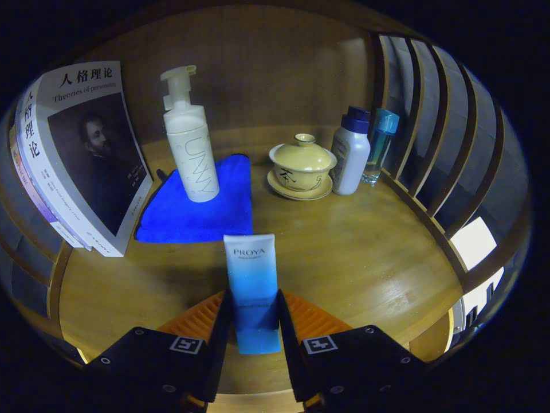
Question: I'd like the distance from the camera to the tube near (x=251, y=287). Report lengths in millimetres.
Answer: Estimated at 113 mm.

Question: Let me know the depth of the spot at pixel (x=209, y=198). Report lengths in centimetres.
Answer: 21 cm or so.

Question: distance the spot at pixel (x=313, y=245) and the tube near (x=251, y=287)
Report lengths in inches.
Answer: I get 4 in.

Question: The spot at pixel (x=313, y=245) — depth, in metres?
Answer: The camera is 0.19 m from the spot at pixel (x=313, y=245).

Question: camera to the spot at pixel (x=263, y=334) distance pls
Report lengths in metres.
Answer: The camera is 0.10 m from the spot at pixel (x=263, y=334).

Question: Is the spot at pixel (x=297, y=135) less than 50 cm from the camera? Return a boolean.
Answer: True

